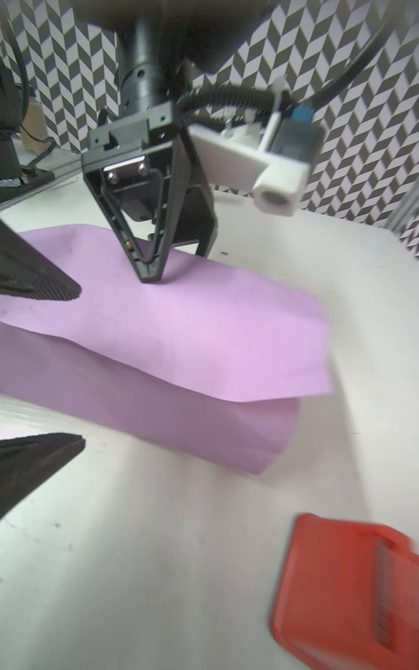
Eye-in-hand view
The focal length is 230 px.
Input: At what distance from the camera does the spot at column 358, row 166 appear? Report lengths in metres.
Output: 0.563
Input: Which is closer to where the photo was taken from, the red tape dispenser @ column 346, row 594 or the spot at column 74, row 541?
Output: red tape dispenser @ column 346, row 594
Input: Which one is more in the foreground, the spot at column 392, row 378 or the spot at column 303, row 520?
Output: spot at column 303, row 520
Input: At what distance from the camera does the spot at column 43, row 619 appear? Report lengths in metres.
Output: 0.109
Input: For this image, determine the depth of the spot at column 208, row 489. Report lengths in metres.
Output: 0.154
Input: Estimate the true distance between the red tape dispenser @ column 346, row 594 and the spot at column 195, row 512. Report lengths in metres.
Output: 0.077
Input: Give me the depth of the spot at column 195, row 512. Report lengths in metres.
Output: 0.145
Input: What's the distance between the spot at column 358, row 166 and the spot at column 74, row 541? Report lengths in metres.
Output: 0.813
